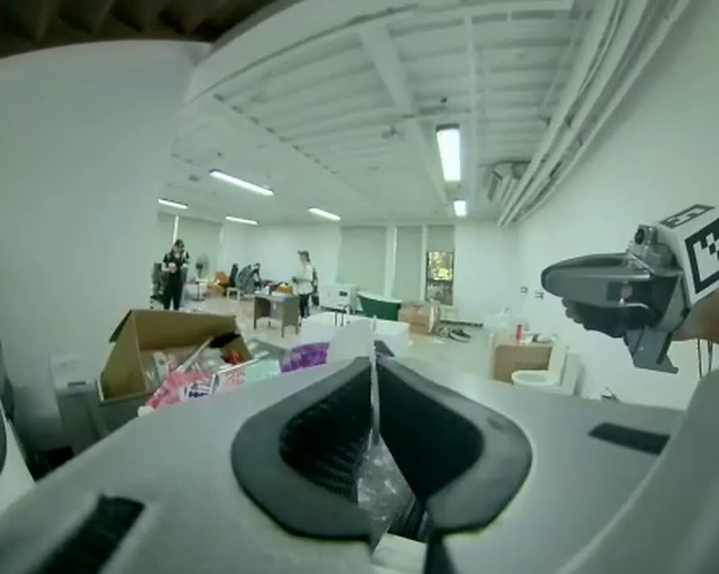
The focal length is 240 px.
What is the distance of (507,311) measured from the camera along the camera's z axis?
4.70 m

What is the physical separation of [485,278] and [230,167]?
5.35 metres

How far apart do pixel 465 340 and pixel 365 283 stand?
8.243ft

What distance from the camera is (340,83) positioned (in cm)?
154.3

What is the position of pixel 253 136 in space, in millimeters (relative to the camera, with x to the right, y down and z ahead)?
(-1197, -1610, 2238)

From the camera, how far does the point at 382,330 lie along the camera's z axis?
325.3 centimetres

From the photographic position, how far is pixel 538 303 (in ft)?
11.30

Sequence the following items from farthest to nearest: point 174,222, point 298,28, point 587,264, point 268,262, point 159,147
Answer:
point 268,262 → point 174,222 → point 159,147 → point 298,28 → point 587,264

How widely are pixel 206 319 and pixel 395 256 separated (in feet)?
15.67

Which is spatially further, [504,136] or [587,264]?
[504,136]

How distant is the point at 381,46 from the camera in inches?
40.00

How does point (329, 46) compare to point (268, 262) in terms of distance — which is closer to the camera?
point (329, 46)

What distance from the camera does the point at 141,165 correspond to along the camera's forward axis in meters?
0.96

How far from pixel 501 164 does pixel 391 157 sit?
4.796 ft

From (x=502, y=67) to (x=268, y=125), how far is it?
2363mm

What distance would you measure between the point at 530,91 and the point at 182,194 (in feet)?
18.50

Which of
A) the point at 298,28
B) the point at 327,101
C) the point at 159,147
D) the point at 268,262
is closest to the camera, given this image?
the point at 298,28

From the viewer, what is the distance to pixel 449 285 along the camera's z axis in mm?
5208

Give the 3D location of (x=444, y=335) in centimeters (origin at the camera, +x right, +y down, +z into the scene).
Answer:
(170.4, 102.0, 488.4)

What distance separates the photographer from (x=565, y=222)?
232.8 centimetres

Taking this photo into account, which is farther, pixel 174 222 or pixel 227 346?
pixel 174 222

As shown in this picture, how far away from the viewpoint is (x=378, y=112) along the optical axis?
1.92 meters

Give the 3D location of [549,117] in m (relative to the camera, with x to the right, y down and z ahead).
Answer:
(1.560, -1.298, 1.352)
